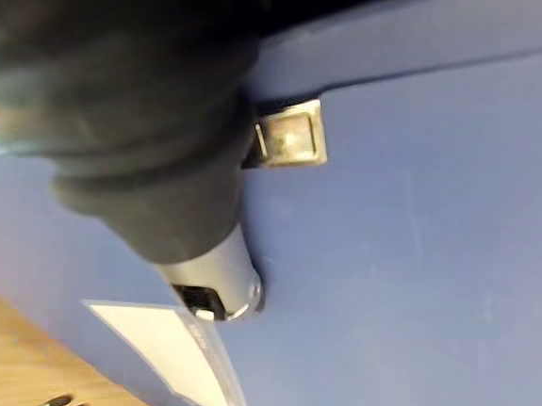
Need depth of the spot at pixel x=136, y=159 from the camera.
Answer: 0.060 metres
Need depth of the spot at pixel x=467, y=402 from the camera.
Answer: 0.112 metres
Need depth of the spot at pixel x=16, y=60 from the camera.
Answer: 0.046 metres
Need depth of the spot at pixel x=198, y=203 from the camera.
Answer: 0.069 metres
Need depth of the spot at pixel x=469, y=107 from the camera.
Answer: 0.062 metres
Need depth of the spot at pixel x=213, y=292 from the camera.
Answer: 0.093 metres
